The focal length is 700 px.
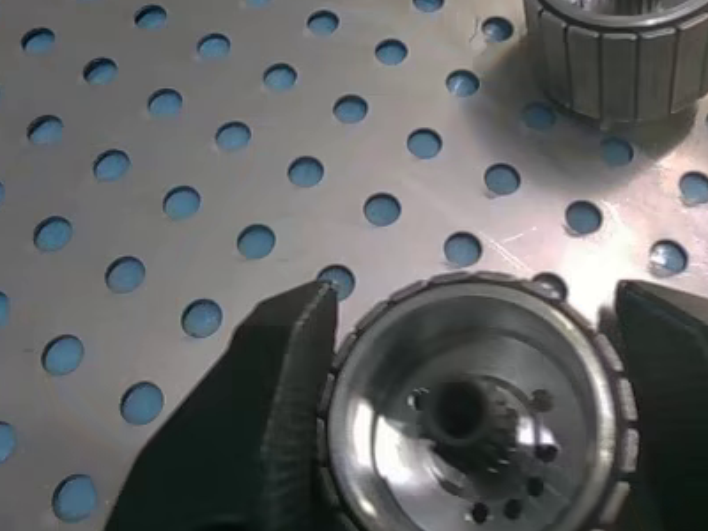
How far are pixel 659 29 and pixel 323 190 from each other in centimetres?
6.0

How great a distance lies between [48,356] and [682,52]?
0.112 m

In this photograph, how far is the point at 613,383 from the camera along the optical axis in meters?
0.086

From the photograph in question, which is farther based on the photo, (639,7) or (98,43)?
(98,43)

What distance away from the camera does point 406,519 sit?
0.088m

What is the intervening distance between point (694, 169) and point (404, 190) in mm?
52

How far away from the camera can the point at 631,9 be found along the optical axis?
0.371 feet

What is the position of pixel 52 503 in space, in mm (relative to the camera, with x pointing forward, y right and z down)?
(106, -44, 35)

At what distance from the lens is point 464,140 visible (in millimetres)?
124

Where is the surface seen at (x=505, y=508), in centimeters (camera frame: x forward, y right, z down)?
(8.8, 1.9, 3.1)

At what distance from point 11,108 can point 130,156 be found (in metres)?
0.026

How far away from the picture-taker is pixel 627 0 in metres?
0.112

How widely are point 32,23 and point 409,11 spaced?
76 mm

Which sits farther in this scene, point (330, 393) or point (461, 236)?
point (461, 236)

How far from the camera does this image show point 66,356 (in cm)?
11.5

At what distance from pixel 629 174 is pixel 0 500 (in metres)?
0.113

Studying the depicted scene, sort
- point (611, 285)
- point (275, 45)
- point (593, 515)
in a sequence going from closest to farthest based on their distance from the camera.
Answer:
1. point (593, 515)
2. point (611, 285)
3. point (275, 45)

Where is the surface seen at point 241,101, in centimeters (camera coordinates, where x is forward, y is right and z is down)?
(13.1, -2.1, -3.1)

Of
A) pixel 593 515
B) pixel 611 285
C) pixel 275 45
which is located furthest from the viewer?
pixel 275 45

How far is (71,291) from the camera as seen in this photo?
119mm

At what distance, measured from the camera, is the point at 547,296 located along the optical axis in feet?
0.303

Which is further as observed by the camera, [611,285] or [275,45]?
[275,45]

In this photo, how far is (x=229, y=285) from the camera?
11.7cm
